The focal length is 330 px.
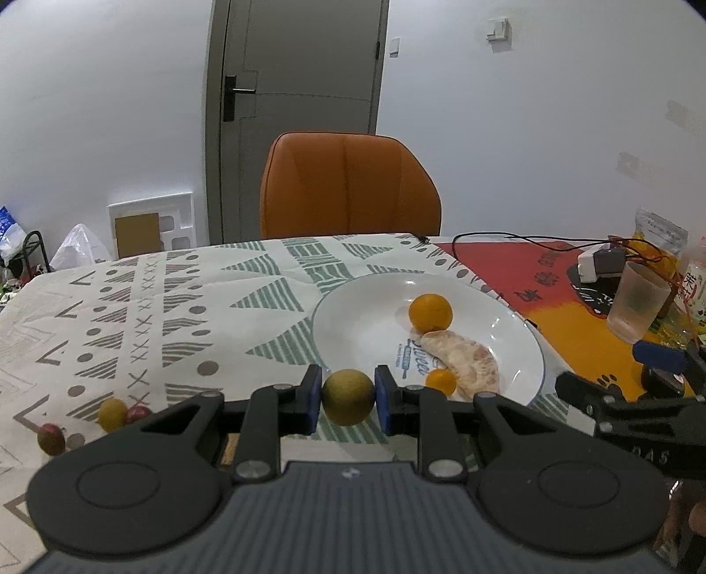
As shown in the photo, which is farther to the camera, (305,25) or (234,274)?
(305,25)

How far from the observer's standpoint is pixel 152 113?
116.8 centimetres

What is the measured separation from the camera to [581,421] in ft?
0.75

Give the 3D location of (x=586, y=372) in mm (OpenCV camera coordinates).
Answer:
(271, 89, 298)

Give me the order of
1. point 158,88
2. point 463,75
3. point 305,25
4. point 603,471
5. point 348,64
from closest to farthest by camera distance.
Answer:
point 603,471 → point 463,75 → point 158,88 → point 305,25 → point 348,64

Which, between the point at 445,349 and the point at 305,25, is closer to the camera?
the point at 445,349

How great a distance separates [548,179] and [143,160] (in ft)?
5.51

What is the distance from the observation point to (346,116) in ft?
5.08

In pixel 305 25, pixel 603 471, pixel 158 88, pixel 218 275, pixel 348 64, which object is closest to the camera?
pixel 603 471

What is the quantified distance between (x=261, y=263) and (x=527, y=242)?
22.75 inches

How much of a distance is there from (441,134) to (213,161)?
1065 millimetres

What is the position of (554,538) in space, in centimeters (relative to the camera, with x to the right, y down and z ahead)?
(3.4, 4.0, 3.5)

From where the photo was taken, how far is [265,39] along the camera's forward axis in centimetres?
118.8

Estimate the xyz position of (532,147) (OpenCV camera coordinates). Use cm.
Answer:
(54.8, -44.3, 80.5)

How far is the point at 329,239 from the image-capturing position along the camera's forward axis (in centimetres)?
52.6

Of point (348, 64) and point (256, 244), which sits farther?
point (348, 64)

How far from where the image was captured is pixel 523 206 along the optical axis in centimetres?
89.3

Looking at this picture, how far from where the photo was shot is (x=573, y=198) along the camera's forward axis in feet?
2.36

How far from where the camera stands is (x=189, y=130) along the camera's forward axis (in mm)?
1294

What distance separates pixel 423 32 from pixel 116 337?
158.1cm

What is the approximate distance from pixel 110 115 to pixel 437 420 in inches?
69.71

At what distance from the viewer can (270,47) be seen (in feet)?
4.00

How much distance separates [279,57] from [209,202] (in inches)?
32.07
